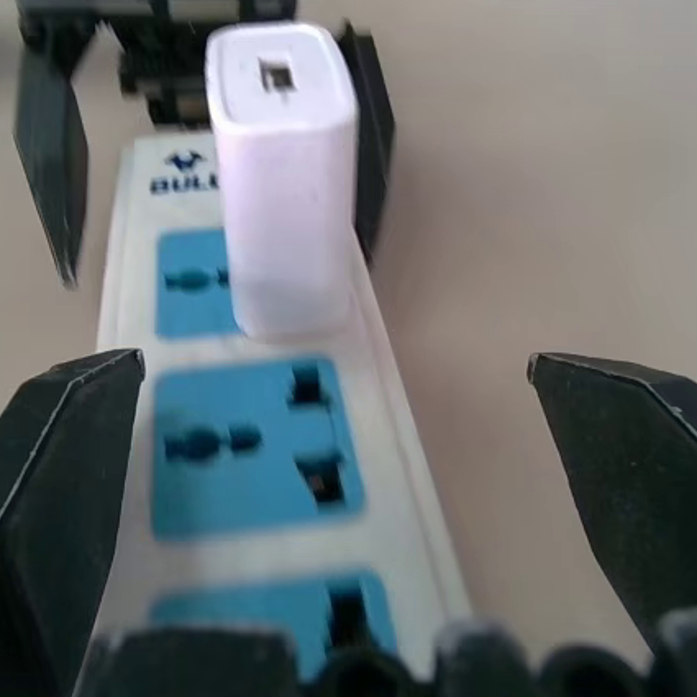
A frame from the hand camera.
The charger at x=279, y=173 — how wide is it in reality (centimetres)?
2.4 centimetres
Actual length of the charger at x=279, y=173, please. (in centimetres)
6.1 centimetres
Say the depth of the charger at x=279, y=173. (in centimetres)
10.7 centimetres
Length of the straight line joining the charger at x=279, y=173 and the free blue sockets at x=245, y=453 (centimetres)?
4.9 centimetres
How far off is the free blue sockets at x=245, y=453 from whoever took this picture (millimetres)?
114 millimetres
